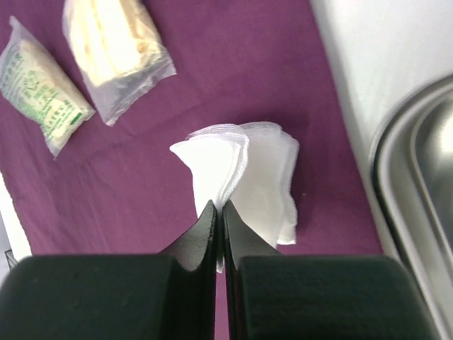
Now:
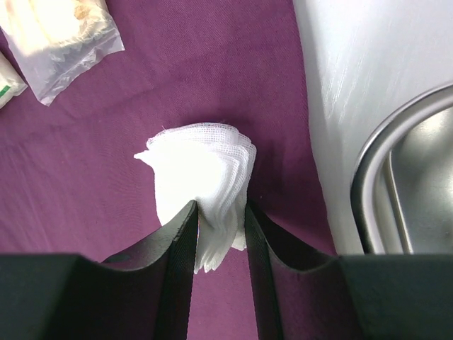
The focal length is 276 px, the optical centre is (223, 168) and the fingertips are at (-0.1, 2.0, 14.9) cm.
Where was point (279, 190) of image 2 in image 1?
[322, 183]
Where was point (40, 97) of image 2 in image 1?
[106, 119]
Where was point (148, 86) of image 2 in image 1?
[196, 102]
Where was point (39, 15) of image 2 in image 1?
[110, 53]
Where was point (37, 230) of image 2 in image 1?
[99, 238]
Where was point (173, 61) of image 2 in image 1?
[216, 80]
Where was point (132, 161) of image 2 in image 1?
[182, 168]
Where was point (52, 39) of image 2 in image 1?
[118, 71]
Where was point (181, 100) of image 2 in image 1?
[226, 112]
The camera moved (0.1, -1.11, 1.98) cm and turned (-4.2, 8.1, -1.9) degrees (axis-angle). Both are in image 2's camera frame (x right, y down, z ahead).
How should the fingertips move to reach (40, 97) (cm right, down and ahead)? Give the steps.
In image 1: (106, 119)
Lens distortion: small, but the shift is too small to rely on once the turn is undone
Estimated depth ≈ 19.7 cm
Right of the camera ≈ -13.3 cm
Down from the camera ≈ -5.2 cm
From the fingertips = (right, down, depth) − fingertips = (-13.3, -5.2, 19.7) − (-0.1, 2.0, 14.9) = (-13.2, -7.2, 4.8) cm
Between the fingers? no
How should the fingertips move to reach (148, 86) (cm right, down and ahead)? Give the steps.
In image 1: (196, 102)
Lens distortion: small
With the camera's turn undone = (196, 102) rotated by (4.2, -8.1, 1.9) degrees = (157, 77)
Disparity in x = 157 − 148 = 9 px, too small to triangulate
Estimated depth ≈ 15.5 cm
Right of the camera = (x − centre x) × depth ÷ focal length = (148 − 223) × 15.5 ÷ 276 = -4.2 cm
Down from the camera = (y − centre y) × depth ÷ focal length = (86 − 168) × 15.5 ÷ 276 = -4.6 cm
From the fingertips = (right, down, depth) − fingertips = (-4.2, -4.6, 15.5) − (-0.1, 2.0, 14.9) = (-4.1, -6.6, 0.6) cm
Between the fingers? no
